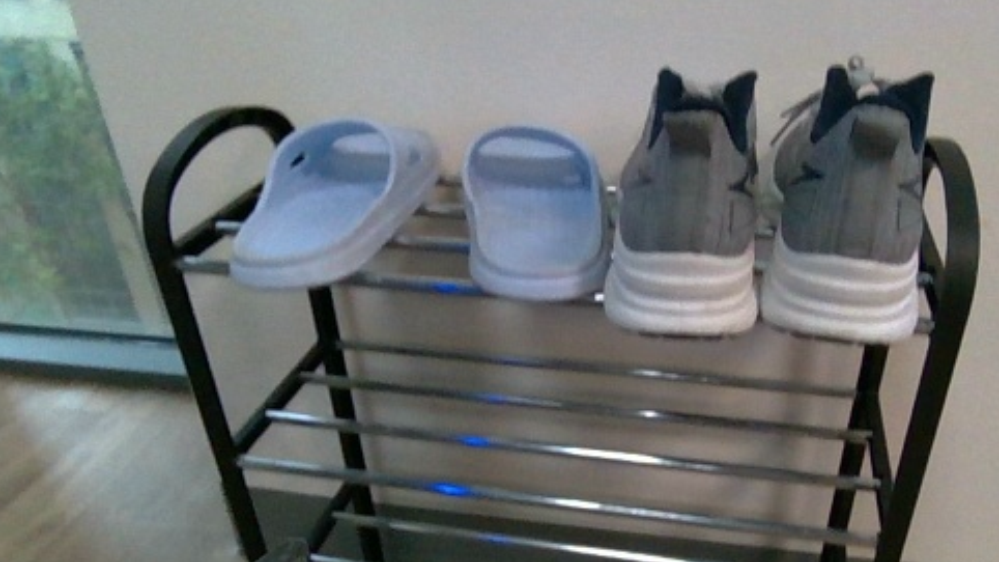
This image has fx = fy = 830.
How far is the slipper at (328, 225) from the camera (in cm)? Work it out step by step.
Physical span ~ 11.6 cm
Endpoints: (300, 286), (375, 124)
Span in the image = sqrt((375 - 300)**2 + (286 - 124)**2) = 179 px
Distance = focal length * physical span / span in the image = 830 * 11.6 / 179 = 53.8 cm
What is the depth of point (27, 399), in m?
1.448
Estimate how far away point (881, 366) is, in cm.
64.9
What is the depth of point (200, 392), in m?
0.592
